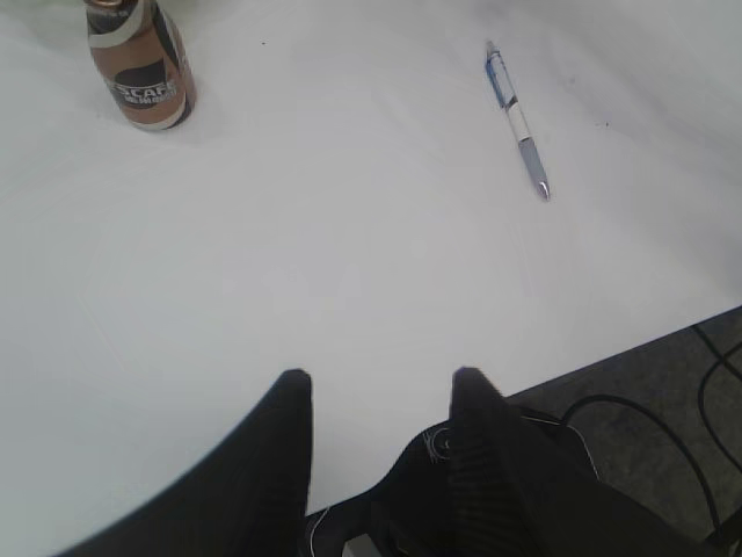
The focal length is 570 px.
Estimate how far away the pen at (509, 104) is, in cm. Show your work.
Physical size ≈ 14.6 cm
Endpoints: (486, 45), (546, 200)
Apparent size = √((546 − 486)² + (200 − 45)²) = 166 px
Depth = focal length × physical size / apparent size = 570 × 14.6 / 166 = 50.1 cm
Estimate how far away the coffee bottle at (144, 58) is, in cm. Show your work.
Physical size ≈ 5.3 cm
Endpoints: (100, 72), (182, 47)
Apparent size = √((182 − 100)² + (72 − 47)²) = 86 px
Depth = focal length × physical size / apparent size = 570 × 5.3 / 86 = 35.1 cm
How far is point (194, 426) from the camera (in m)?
0.388
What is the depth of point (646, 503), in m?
1.261
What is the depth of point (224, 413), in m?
0.393
